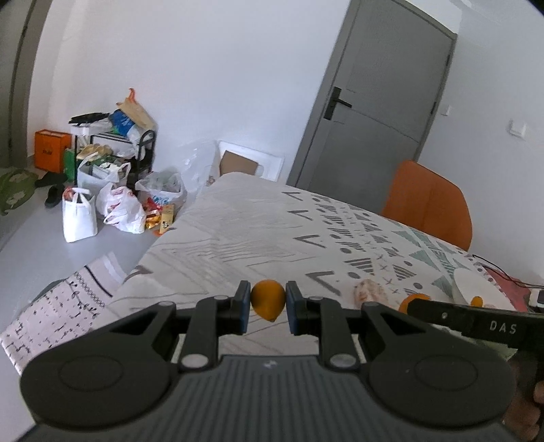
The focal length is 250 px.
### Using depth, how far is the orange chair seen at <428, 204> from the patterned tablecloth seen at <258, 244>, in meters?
Close to 0.828 m.

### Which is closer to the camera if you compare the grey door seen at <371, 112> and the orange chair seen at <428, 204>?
The closer one is the orange chair.

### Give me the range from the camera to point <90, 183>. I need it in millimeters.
About 1251 mm.

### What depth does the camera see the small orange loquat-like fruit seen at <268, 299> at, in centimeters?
Around 13.0 cm.

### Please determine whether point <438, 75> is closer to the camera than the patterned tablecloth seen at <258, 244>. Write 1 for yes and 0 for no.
0

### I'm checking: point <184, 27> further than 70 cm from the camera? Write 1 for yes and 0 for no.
1

